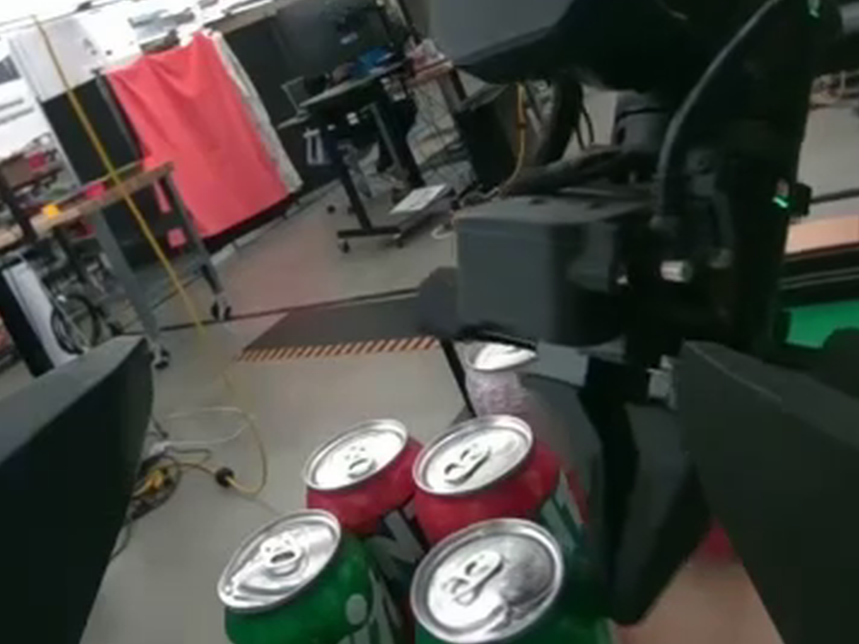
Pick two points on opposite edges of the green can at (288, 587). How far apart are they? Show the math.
Actual size ≈ 6.6 cm
Edge pixels: (220, 587), (384, 587)
Apparent size = 384 - 220 = 164 px
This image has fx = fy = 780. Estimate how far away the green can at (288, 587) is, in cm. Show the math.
Distance = focal length × actual size / apparent size = 780 × 6.6 / 164 = 31.4 cm
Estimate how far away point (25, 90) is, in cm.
485.6
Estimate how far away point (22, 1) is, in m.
4.793
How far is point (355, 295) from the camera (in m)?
3.861
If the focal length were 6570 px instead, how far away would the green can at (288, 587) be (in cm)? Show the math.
Distance = focal length × actual size / apparent size = 6570 × 6.6 / 164 = 264.4 cm
